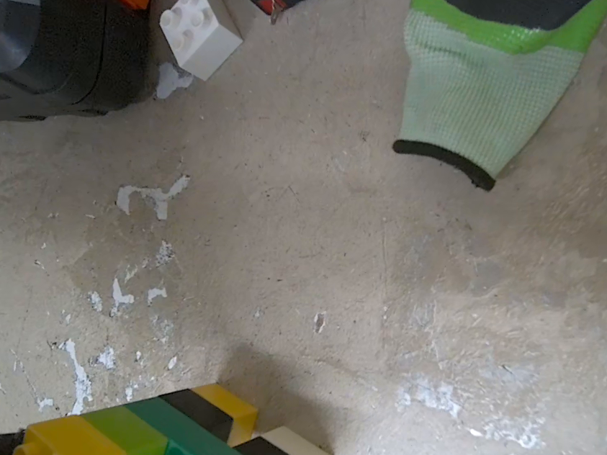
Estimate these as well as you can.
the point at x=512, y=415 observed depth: 0.184 m
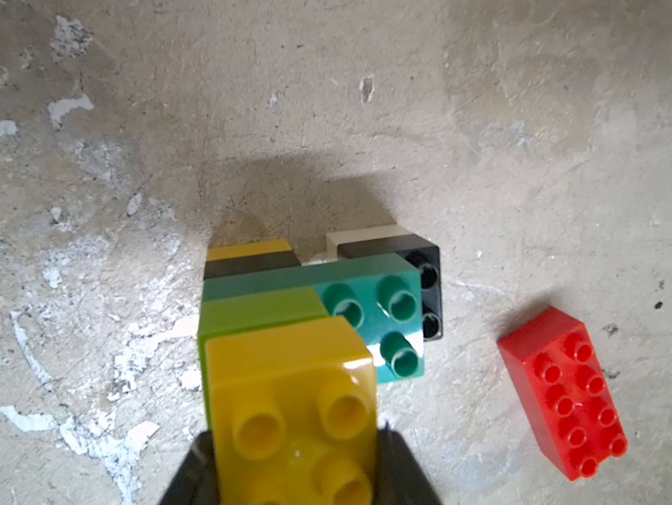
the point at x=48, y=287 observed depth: 0.163 m
